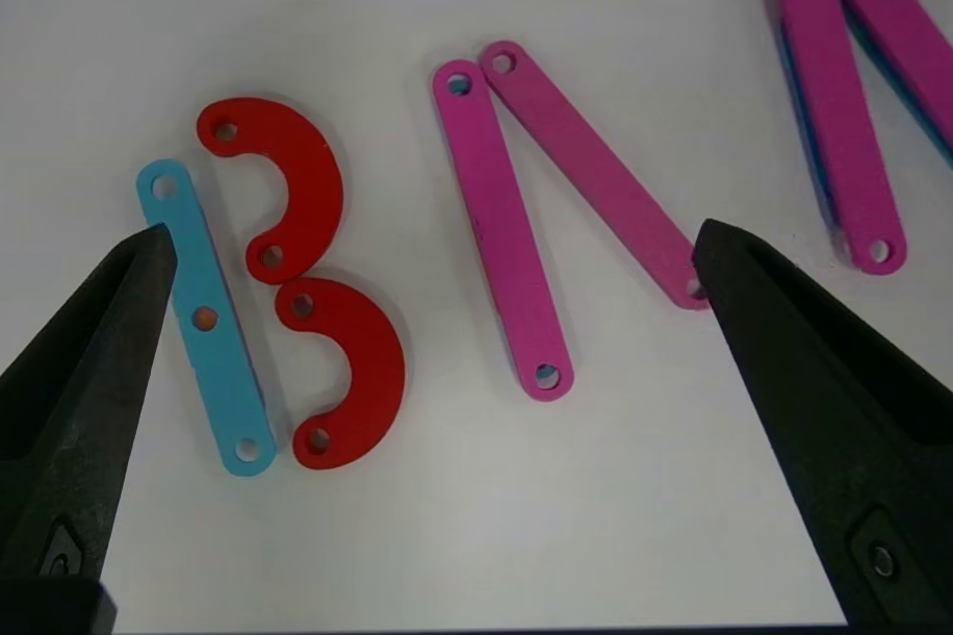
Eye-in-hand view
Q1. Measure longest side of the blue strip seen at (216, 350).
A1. 120mm

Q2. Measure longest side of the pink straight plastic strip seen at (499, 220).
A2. 132mm

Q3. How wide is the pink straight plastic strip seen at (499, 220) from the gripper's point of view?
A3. 21mm

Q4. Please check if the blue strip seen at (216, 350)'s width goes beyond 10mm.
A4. yes

